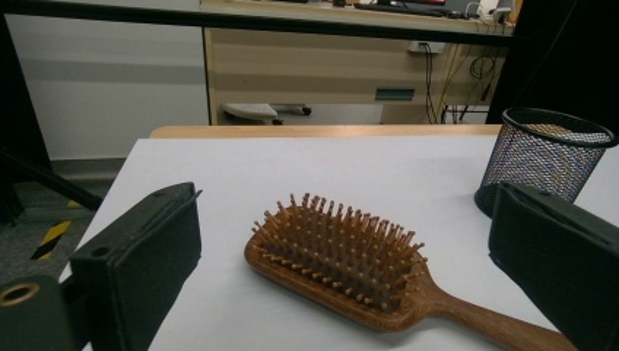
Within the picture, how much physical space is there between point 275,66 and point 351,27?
434 mm

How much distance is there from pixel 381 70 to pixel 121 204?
1.43 m

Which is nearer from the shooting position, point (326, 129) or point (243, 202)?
point (243, 202)

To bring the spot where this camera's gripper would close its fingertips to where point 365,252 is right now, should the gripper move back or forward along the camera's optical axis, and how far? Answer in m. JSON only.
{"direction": "forward", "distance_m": 0.102}

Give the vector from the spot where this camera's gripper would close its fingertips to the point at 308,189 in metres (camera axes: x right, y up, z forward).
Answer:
(-0.010, -0.009, 0.219)

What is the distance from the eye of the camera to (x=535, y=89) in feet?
4.08

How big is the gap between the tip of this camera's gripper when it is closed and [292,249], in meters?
0.11

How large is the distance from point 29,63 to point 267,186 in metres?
1.30

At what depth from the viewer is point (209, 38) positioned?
126.8 cm

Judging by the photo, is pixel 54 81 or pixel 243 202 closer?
pixel 243 202

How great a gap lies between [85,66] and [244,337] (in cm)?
136.0

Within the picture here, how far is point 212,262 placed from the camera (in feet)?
0.77

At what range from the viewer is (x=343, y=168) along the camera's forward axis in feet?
1.24

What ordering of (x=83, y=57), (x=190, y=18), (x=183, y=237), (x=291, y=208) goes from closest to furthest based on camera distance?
(x=183, y=237), (x=291, y=208), (x=190, y=18), (x=83, y=57)

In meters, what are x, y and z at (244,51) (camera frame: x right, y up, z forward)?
(-0.268, 0.515, 1.324)

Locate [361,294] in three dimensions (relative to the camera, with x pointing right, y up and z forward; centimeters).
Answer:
(3.3, -7.4, 19.6)

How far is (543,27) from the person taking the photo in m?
1.18

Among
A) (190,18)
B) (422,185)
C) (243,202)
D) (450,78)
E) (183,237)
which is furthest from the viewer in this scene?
(450,78)

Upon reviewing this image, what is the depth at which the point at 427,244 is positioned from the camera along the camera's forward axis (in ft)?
0.90

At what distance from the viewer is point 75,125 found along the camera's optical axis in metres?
1.26

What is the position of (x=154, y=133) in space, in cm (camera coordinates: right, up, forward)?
(-22.5, 6.0, 45.9)

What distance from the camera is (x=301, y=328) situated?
0.639ft

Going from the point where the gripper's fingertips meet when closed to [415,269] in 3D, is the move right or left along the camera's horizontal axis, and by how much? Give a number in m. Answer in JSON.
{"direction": "right", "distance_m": 0.066}

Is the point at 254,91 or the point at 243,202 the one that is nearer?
the point at 243,202

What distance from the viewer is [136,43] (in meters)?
1.18

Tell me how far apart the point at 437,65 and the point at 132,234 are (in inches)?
66.96

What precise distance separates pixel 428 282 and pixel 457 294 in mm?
31
